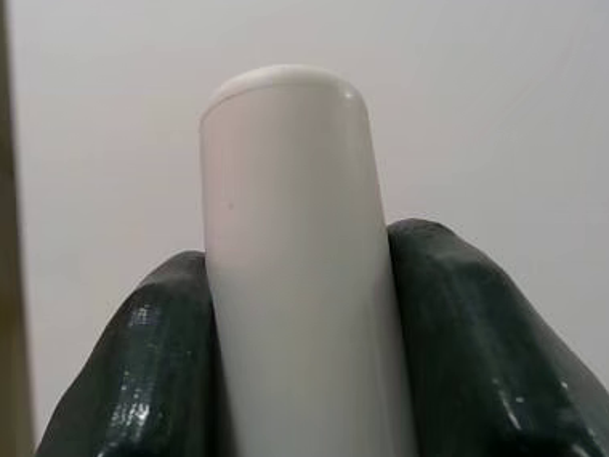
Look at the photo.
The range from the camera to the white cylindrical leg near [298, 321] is 7.9 cm.
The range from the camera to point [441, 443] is 6.9 cm.
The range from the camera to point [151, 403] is 6.2 cm.
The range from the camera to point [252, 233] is 8.2 cm.
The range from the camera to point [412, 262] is 8.1 cm.
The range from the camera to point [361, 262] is 8.3 cm.
